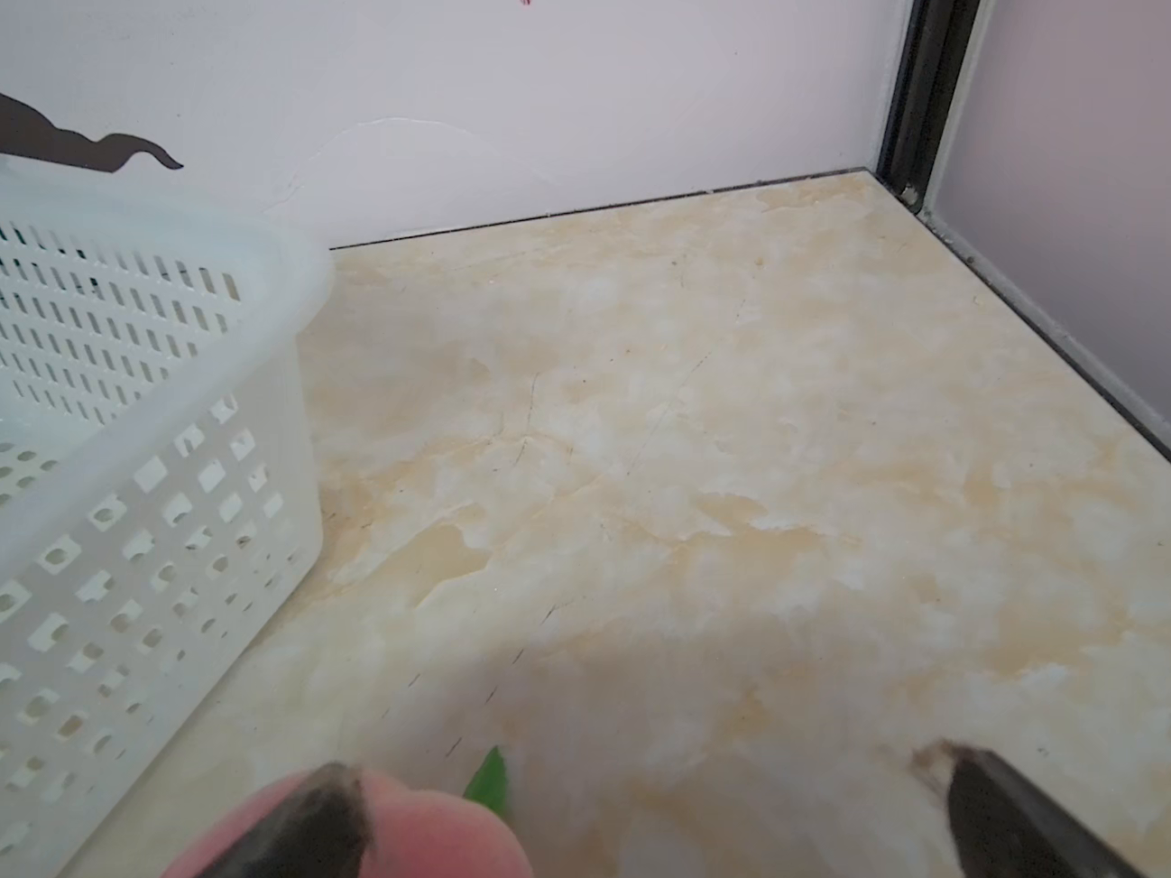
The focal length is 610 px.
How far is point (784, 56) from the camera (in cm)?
41.0
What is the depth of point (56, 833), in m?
0.153
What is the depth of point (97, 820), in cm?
16.6
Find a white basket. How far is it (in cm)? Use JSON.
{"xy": [64, 502], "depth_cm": 11.3}
